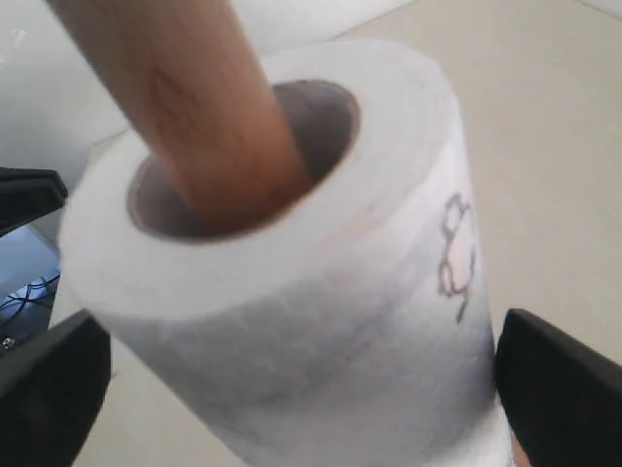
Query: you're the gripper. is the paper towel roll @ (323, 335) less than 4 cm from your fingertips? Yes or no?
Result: no
